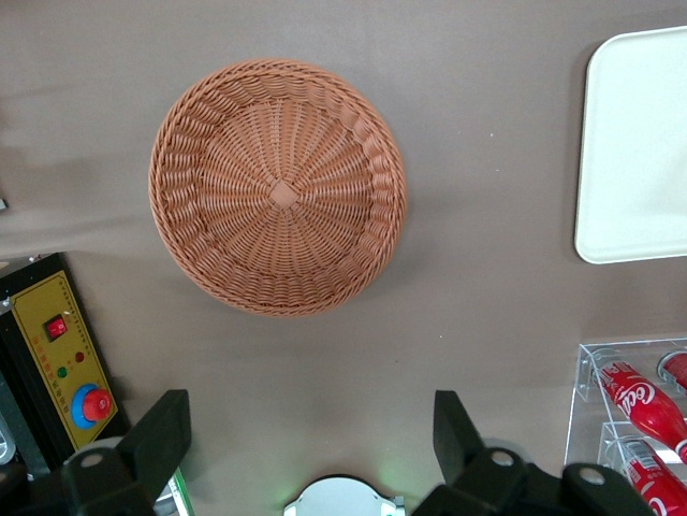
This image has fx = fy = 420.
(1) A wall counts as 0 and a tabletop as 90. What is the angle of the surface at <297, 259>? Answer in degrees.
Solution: 84
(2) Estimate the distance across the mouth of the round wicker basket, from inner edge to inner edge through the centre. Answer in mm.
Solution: 271
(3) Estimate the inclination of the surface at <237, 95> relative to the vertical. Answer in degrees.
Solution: 32
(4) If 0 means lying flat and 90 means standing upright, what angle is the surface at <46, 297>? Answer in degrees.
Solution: 90
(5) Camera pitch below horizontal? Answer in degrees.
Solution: 71
